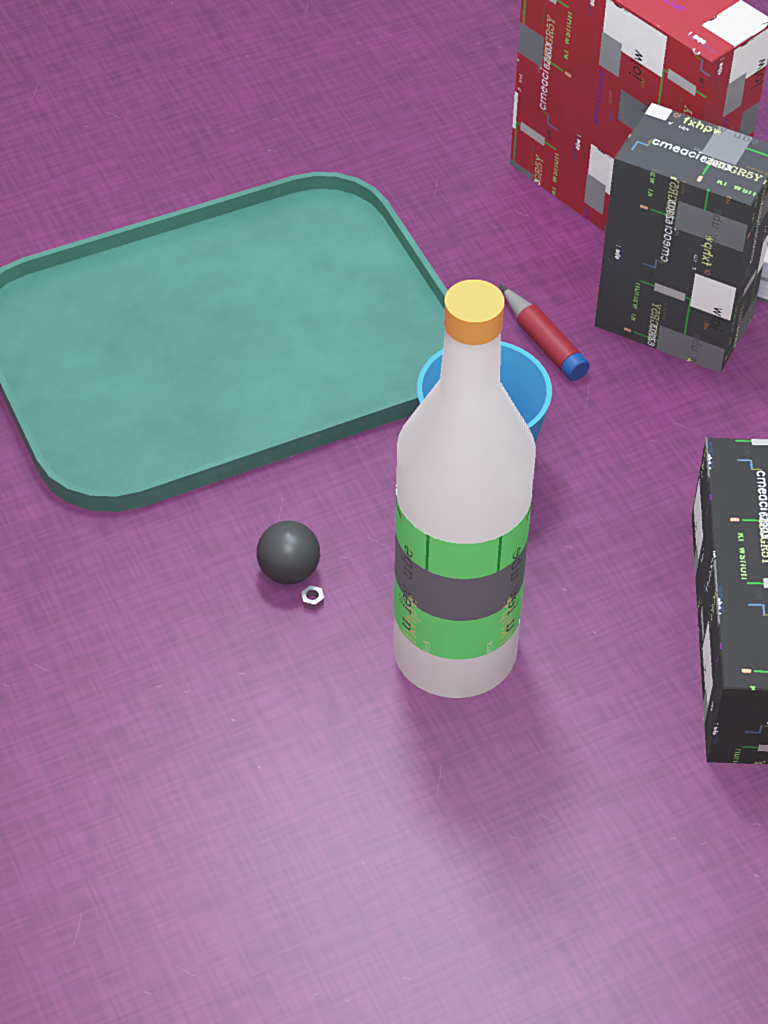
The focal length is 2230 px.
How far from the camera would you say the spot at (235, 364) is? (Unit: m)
1.51

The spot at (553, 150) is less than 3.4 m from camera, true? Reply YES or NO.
YES.

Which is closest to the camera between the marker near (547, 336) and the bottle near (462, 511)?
bottle

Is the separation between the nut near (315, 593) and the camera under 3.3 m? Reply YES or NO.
YES.

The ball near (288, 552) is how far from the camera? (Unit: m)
1.37

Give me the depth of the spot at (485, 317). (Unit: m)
1.13

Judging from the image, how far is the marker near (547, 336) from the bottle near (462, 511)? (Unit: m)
0.33

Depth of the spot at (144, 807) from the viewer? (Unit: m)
1.29

